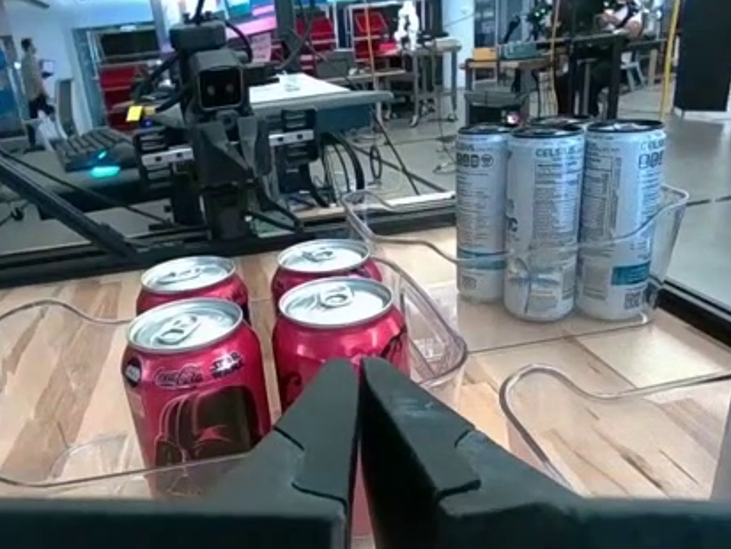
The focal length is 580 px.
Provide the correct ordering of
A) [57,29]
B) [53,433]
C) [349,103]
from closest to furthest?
[53,433]
[349,103]
[57,29]

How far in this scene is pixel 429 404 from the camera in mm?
84

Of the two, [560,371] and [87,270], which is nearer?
[560,371]

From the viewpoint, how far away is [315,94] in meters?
1.257

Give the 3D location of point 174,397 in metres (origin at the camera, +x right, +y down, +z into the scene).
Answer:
(-0.083, 0.054, 0.240)

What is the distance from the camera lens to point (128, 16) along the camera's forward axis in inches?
161.80

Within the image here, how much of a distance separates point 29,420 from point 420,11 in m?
5.053

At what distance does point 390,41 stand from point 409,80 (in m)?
0.391

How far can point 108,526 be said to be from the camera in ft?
0.105

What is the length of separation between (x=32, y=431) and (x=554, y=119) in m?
0.490

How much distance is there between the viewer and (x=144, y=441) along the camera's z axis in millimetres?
254

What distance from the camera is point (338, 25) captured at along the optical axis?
15.609 feet

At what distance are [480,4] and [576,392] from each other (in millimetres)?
5115

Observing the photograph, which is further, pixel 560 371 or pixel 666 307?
pixel 666 307

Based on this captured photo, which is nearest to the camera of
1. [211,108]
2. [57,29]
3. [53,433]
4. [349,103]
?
[53,433]

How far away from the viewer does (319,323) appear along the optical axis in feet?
0.826

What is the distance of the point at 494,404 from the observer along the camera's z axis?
405 millimetres

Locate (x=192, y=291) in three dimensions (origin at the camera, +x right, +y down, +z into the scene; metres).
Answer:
(-0.094, 0.009, 0.301)

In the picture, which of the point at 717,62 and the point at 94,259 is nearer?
the point at 94,259

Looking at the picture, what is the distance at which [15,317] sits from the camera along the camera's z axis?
0.586 metres

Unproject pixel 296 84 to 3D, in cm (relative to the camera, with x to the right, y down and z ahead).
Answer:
(-17.5, -47.3, 142.0)

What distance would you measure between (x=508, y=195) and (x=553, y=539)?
48.0cm
